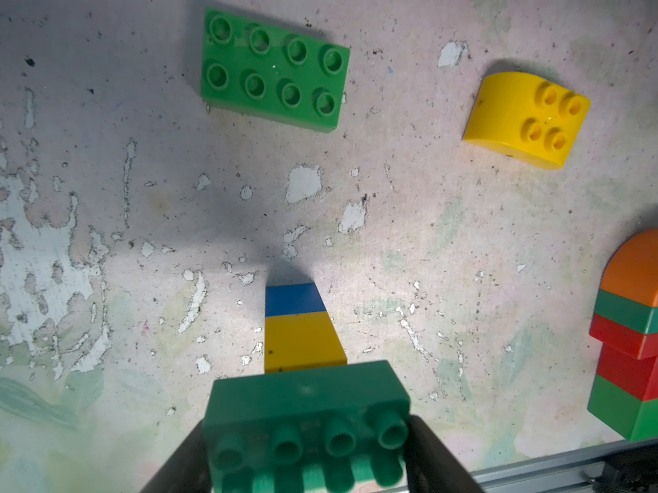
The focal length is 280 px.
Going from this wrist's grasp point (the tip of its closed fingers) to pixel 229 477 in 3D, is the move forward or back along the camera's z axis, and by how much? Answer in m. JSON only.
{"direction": "back", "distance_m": 0.019}

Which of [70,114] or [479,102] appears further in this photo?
[479,102]

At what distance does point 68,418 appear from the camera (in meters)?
0.16

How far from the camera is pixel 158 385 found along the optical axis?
16.9 cm

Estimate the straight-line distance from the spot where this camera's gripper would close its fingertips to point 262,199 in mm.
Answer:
108

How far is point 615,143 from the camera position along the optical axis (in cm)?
19.2

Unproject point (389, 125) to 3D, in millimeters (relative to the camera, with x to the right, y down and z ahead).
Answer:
(33, -62, 161)

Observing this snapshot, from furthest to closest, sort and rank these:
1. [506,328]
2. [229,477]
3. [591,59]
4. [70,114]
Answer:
[506,328], [591,59], [70,114], [229,477]

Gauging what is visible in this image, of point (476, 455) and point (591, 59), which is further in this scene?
point (476, 455)

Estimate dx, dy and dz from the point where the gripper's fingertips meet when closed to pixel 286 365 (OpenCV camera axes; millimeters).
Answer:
(-9, -15, 8)

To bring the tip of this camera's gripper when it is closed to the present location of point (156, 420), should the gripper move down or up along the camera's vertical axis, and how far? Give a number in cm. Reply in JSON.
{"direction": "down", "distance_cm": 5.5}

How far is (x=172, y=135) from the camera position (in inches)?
5.50

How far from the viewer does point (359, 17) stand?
146 millimetres

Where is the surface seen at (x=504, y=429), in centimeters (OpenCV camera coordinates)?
(15.2, 15.0, 24.3)

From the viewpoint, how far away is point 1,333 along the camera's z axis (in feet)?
0.47

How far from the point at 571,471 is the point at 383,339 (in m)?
0.26

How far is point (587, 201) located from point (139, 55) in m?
0.28

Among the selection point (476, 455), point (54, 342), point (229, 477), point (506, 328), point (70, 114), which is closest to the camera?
point (229, 477)

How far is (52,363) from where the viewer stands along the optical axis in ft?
0.50

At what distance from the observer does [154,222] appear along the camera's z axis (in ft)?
0.48

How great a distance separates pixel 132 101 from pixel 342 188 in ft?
0.37

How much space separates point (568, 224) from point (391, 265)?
126mm

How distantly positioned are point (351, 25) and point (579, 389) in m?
0.32

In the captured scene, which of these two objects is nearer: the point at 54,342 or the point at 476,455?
the point at 54,342

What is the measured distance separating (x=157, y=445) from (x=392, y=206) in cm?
22.1

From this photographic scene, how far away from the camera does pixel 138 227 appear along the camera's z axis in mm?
145

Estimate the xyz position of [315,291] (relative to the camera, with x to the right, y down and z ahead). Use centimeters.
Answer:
(-0.8, 2.5, 16.0)
